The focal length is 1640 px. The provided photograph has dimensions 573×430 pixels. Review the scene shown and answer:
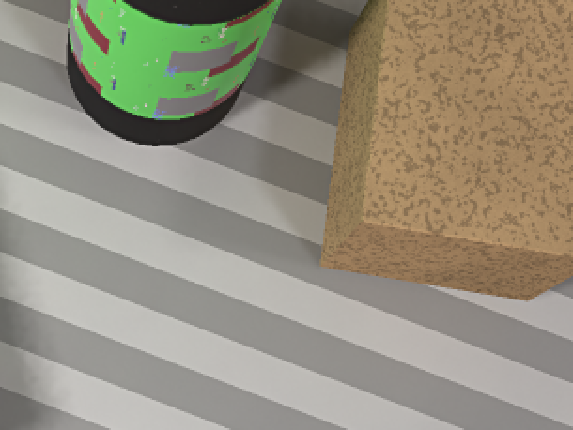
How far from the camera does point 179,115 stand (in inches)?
25.00

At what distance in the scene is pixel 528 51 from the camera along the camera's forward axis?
0.62 m

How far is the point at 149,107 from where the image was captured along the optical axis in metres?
0.62

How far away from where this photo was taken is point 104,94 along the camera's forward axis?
634mm

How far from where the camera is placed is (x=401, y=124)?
23.83 inches
